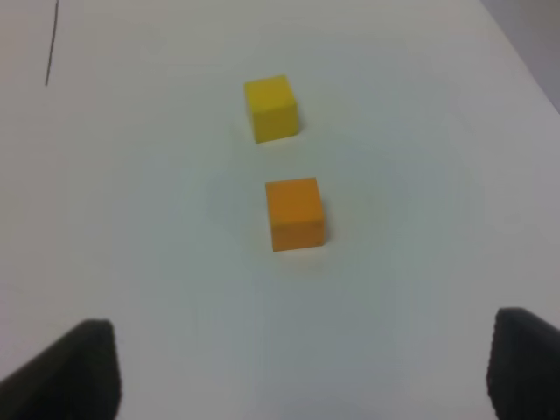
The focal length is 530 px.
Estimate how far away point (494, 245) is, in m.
0.42
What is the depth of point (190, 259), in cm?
41.2
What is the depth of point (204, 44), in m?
0.58
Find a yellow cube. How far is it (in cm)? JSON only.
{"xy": [271, 101], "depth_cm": 46.5}
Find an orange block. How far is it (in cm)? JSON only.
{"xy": [296, 218], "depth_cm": 38.9}
